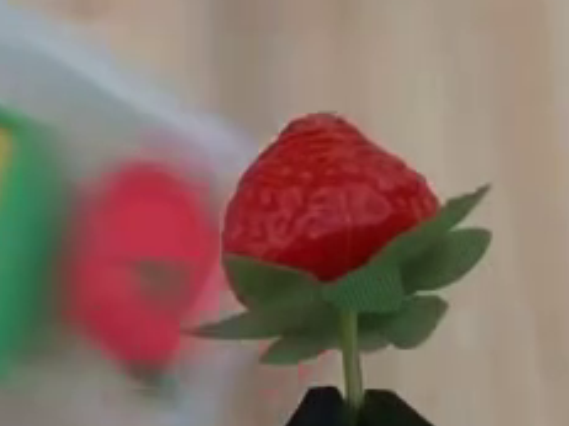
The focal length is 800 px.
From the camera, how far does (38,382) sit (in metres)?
0.276

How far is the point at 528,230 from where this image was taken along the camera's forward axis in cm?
27.1

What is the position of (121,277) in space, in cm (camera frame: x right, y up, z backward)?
(-4.8, -1.9, -23.9)

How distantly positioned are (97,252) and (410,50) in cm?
12.9

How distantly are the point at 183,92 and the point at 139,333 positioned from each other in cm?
9.5

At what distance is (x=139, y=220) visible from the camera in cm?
24.4

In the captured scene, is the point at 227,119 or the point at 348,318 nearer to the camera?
the point at 348,318

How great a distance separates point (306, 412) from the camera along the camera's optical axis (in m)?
0.096

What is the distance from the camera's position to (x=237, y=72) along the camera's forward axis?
0.950ft

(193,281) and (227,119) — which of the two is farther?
(227,119)

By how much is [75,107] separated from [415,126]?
4.76 inches

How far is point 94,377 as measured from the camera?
0.901ft

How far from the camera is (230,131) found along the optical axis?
28.6 centimetres

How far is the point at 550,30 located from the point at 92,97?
16.2 centimetres

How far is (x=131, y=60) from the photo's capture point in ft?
0.963

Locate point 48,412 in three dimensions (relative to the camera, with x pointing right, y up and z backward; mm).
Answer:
(-82, -69, -274)

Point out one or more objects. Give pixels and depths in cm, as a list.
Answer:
- toy strawberry [328, 208]: 11.8 cm

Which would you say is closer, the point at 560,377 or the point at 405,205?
the point at 405,205
